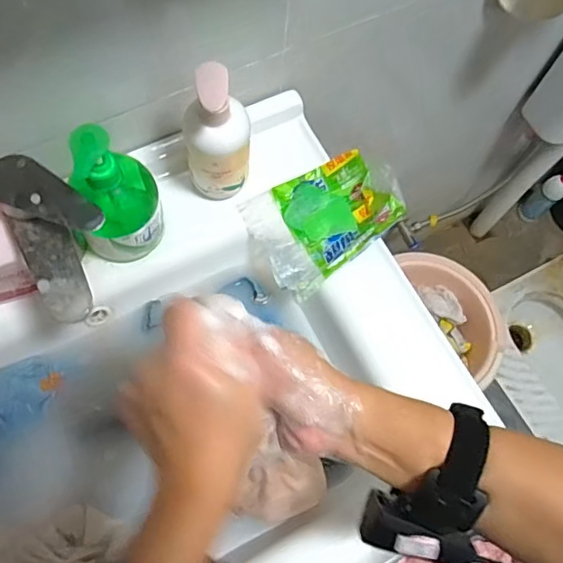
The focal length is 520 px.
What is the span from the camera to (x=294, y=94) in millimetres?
609

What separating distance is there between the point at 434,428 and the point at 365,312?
0.244m

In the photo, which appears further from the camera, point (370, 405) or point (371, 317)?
point (371, 317)

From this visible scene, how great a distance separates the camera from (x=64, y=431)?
1.693 feet

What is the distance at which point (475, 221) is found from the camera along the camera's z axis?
4.931 ft

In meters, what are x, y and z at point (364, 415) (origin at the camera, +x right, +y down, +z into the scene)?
(0.048, 0.078, 0.304)

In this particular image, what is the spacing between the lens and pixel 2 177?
0.402 metres

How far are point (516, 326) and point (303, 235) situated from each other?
1.254m

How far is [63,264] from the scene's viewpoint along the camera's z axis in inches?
16.38

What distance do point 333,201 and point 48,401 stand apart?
1.188ft

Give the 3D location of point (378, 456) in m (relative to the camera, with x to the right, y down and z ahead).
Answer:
(0.057, 0.103, 0.305)

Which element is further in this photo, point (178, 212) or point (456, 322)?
point (456, 322)

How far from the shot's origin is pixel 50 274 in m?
0.414

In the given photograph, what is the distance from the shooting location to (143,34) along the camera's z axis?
52.7 cm

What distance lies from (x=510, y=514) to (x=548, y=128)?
886 mm

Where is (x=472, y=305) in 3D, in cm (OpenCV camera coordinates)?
(43.2, 5.7, 119.5)

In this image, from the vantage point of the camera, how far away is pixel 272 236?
56.6cm

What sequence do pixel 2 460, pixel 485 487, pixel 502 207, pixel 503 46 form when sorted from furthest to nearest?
pixel 502 207 > pixel 503 46 > pixel 2 460 > pixel 485 487

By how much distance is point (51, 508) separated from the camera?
1.611 ft

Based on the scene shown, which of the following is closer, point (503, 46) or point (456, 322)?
point (503, 46)

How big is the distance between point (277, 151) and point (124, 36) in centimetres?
19.7

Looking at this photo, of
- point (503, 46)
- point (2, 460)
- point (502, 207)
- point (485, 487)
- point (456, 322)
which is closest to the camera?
point (485, 487)

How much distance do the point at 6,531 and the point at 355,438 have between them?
14.87 inches
